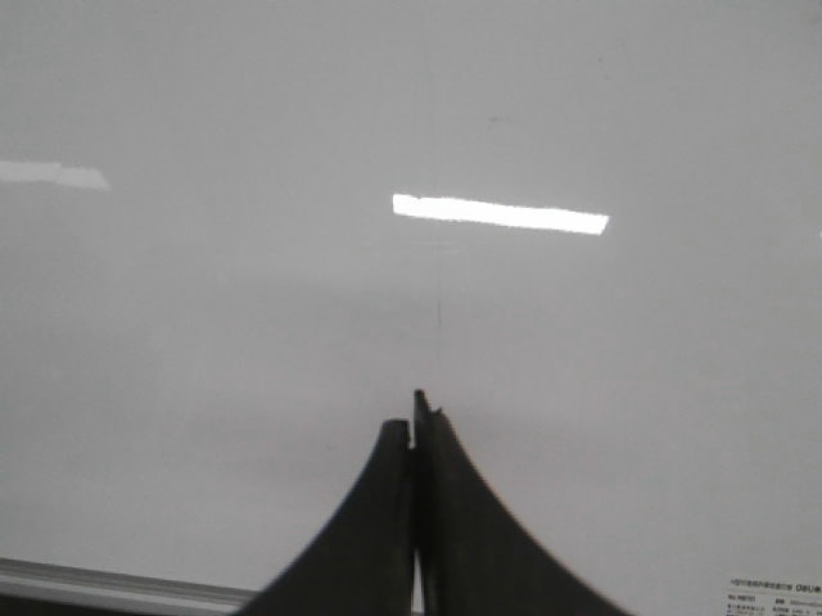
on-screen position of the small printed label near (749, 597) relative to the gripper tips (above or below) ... below
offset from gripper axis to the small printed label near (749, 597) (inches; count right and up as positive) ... +6.5, -7.1
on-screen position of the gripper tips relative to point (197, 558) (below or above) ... above
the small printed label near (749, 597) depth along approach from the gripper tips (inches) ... 5.8
